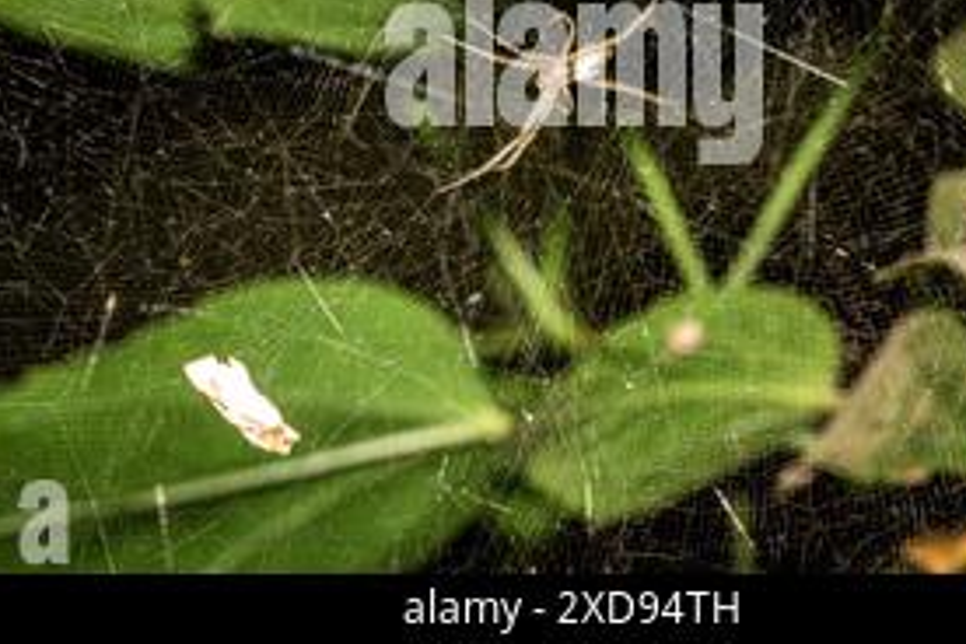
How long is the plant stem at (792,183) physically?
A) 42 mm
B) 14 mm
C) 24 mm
A) 42 mm
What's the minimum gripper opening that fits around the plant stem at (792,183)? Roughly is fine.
5 mm
